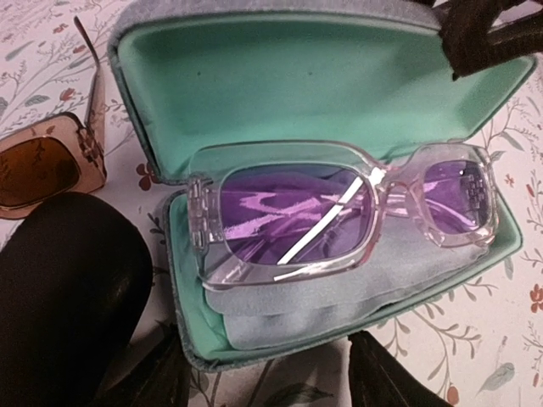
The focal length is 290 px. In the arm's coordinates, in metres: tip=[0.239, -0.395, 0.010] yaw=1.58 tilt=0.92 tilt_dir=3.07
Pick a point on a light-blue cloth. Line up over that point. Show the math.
Light-blue cloth: at (265, 315)
Spot straight below the gripper: (269, 345)
Offset right in the image: about -0.003 m
Offset up in the image: about 0.011 m
Image right, in the arm's axes = (cos(yaw), sin(yaw)) = (cos(1.58), sin(1.58)) = (-0.009, 1.000)
Image up, in the arm's axes = (-sin(yaw), cos(yaw)) = (-1.000, -0.009)
Move = offset right * image right + offset up * image up = -0.003 * (-0.009, 1.000) + 0.011 * (-1.000, -0.009) = (-0.011, -0.003) m
Goal = tip + move = (0.239, -0.395) + (-0.011, -0.003) = (0.228, -0.398) m
Length of the move = sqrt((-0.011)^2 + (-0.003)^2) = 0.011 m
Lined up before the move (within 0.02 m)? 0.011 < 0.02, so yes
